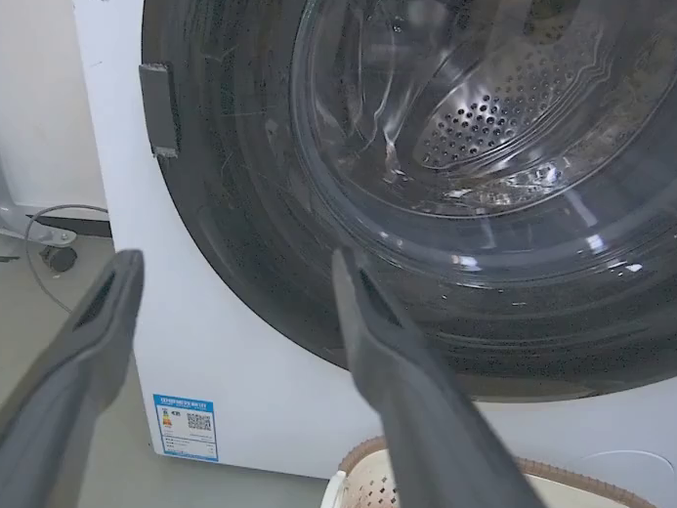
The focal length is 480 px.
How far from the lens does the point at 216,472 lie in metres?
0.606

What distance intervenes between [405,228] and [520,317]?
0.113 meters

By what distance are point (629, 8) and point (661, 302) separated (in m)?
0.208

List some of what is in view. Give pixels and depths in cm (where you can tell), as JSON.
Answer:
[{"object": "clear domed glass", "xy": [507, 13]}, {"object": "perforated steel drum", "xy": [507, 105], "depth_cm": 39.1}, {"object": "washing machine door", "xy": [223, 140], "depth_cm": 33.0}]

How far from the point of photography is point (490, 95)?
0.387 m

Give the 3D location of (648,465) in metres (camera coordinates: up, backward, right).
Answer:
(-0.212, -0.538, 0.306)

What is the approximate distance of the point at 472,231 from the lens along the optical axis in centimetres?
43.7

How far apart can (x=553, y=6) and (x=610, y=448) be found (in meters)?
0.420

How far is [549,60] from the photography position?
37.1cm

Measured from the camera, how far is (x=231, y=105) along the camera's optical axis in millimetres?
322

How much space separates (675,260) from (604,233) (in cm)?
5.0

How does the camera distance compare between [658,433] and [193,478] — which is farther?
[193,478]

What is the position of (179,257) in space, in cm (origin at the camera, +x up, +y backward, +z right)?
(-0.4, -41.1, -14.2)

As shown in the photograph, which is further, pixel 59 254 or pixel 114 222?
pixel 59 254

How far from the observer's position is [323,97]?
367 mm

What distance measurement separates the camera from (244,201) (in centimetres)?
35.8

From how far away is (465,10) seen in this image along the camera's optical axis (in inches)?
13.75
